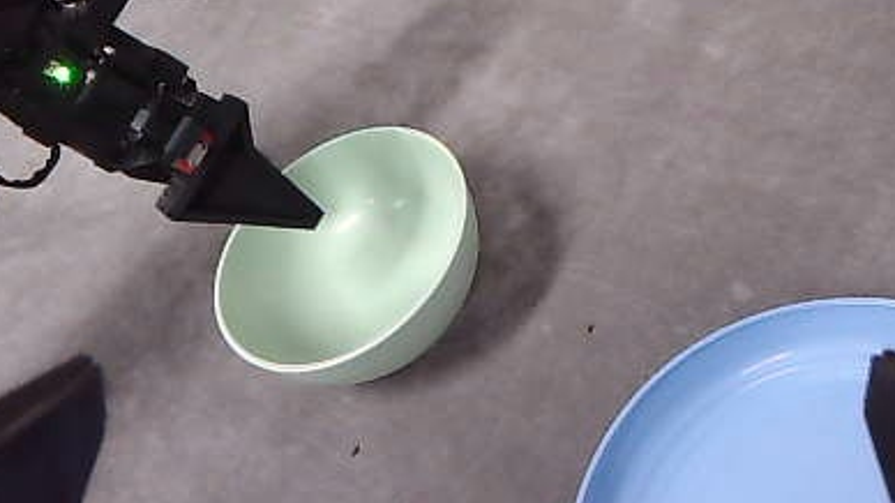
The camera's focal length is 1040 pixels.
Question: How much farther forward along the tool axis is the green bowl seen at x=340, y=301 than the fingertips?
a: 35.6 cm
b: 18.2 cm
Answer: a

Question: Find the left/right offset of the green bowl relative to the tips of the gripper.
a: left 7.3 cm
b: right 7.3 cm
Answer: a

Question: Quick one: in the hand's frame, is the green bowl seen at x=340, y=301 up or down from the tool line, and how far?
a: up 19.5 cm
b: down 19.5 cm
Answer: b

